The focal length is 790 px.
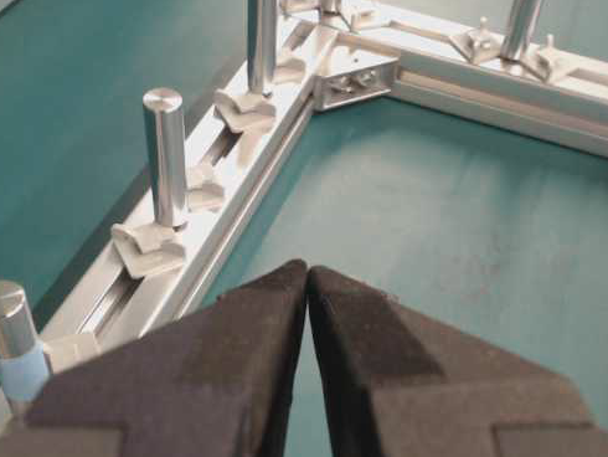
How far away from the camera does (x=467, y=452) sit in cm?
6.3

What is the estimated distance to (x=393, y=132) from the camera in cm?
35.6

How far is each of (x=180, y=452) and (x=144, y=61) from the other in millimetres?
337

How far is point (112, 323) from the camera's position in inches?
9.48

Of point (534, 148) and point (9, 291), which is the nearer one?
point (9, 291)

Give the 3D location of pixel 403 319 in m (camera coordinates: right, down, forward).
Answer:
(0.012, 0.011, 0.093)

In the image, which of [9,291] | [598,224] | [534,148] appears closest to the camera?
[9,291]

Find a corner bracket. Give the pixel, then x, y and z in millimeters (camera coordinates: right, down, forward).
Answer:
(354, 78), at (22, -67, 354)

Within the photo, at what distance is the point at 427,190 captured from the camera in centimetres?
33.2

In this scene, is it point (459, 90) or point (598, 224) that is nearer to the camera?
point (598, 224)

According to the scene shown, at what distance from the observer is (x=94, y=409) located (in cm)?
6.8

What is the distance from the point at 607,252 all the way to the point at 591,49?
0.481 feet

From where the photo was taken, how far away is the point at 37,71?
366 mm

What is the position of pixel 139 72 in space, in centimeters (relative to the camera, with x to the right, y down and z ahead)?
(-7.7, -7.3, 37.2)

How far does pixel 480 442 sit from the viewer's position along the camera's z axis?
0.064 m

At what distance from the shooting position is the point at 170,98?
0.769 feet

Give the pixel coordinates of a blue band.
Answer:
[22,375]

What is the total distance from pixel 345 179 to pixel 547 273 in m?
0.089

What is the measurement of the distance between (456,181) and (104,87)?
0.539ft
